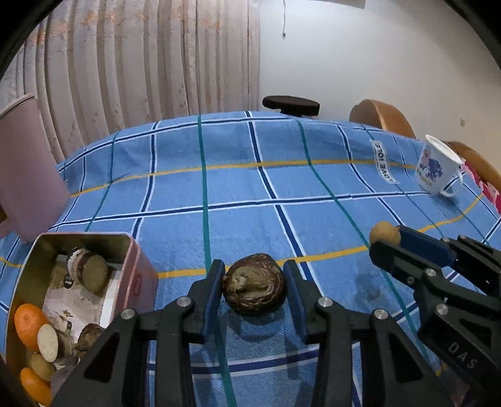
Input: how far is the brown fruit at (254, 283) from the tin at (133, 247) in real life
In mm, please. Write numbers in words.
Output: Eighty-four millimetres.
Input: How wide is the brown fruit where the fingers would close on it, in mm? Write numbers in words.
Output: Thirty-five millimetres.
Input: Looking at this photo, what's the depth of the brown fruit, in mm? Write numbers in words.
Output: Ninety-eight millimetres.
